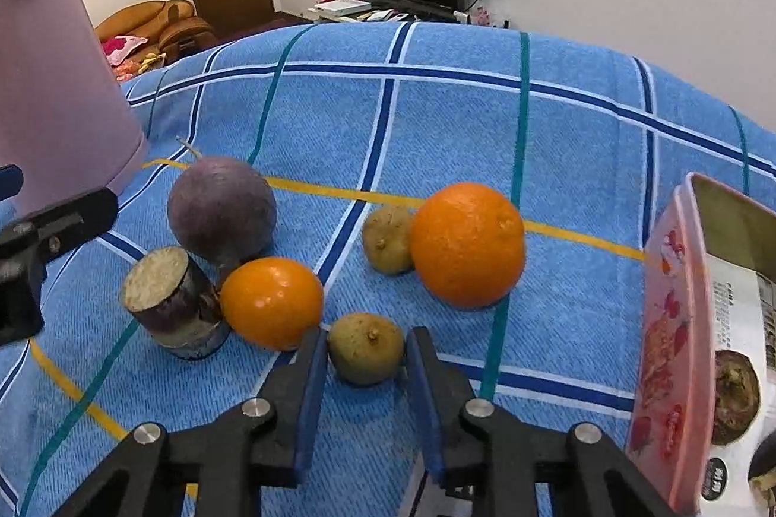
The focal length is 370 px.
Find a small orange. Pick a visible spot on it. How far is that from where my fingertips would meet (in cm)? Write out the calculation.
Where the fingertips would meet: pixel (366, 345), depth ≈ 12.9 cm
Small orange: pixel (466, 241), depth ≈ 12.2 cm
Ahead = object depth − fingertip depth = 12.2 − 12.9 = -0.7 cm
Right of the fingertips ≈ 3.4 cm
Down from the fingertips ≈ -3.8 cm
Distance = √(ahead² + right² + down²) = √((-0.7)² + 3.4² + (-3.8)²) = 5.1 cm
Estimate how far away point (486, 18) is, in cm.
122.7
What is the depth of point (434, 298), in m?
0.15
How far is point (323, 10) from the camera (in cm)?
183.8
